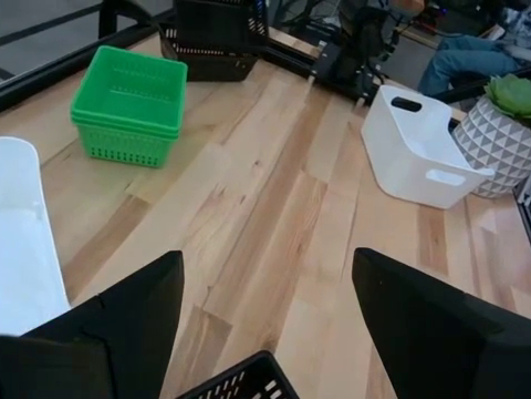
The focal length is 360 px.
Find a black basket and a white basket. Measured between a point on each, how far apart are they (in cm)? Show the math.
Black basket: pixel (225, 23), depth ≈ 62.7 cm
White basket: pixel (424, 172), depth ≈ 48.7 cm
Gap in the image plane ≈ 38.8 cm
Depth gap = 62.7 − 48.7 = 14.0 cm
Straight-line distance = √(gap in the image plane² + depth gap²) = √(38.8² + 14.0²) = 41.2 cm
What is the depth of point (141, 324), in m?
0.07
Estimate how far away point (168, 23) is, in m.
0.61
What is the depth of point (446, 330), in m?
0.06
